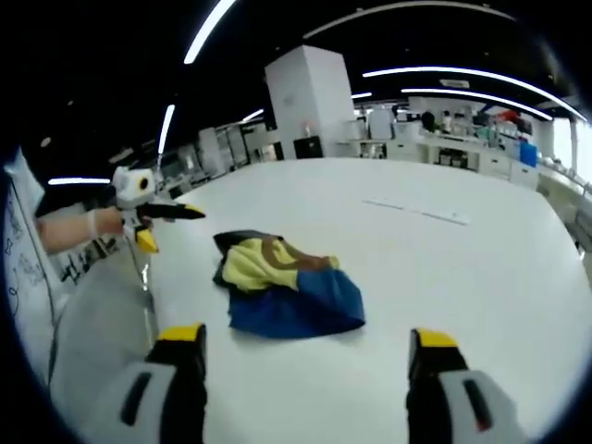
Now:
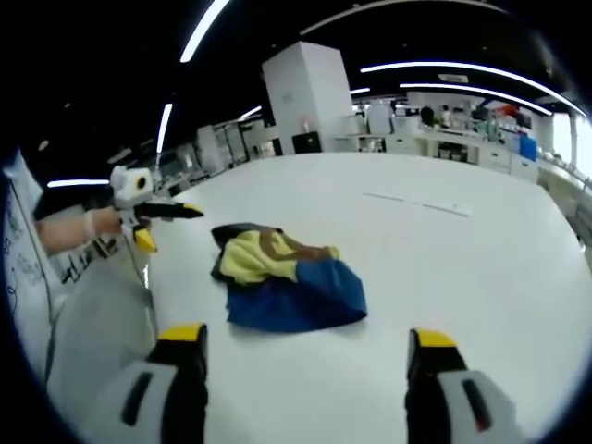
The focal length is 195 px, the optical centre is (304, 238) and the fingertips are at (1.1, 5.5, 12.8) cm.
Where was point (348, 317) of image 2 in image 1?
[347, 325]
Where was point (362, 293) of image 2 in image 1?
[360, 303]
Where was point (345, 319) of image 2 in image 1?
[344, 327]
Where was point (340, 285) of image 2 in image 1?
[339, 295]
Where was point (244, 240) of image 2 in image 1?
[246, 248]
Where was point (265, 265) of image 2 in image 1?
[267, 274]
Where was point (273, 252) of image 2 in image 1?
[274, 260]
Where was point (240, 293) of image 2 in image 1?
[243, 300]
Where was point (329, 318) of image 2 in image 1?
[329, 326]
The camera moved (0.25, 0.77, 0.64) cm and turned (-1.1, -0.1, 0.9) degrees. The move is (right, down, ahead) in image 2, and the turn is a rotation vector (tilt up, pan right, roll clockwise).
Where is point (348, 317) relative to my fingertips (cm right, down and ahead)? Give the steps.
In image 1: (347, 325)
Lens distortion: small
Corrected for the turn = (347, 325) rotated by (1.1, 0.1, -0.9) degrees = (348, 320)
Parallax in y = 320 - 317 = 3 px, too small to triangulate
Depth ~ 20.0 cm
Right of the camera ~ 4.9 cm
Down from the camera ~ 8.8 cm
Offset = (right, down, depth) - fingertips = (4.9, 8.8, 20.0) - (1.1, 5.5, 12.8) = (3.8, 3.3, 7.2) cm
Would the fingertips close on that exact spot? no
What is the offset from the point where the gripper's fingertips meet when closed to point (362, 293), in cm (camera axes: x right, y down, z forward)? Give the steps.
In image 1: (360, 303)
Lens distortion: small
Corrected for the turn = (360, 303) rotated by (1.1, 0.1, -0.9) degrees = (361, 298)
Parallax in y = 298 - 293 = 5 px, too small to triangulate
Depth ~ 20.1 cm
Right of the camera ~ 6.3 cm
Down from the camera ~ 6.0 cm
Offset = (right, down, depth) - fingertips = (6.3, 6.0, 20.1) - (1.1, 5.5, 12.8) = (5.2, 0.5, 7.3) cm
Would the fingertips close on that exact spot? no
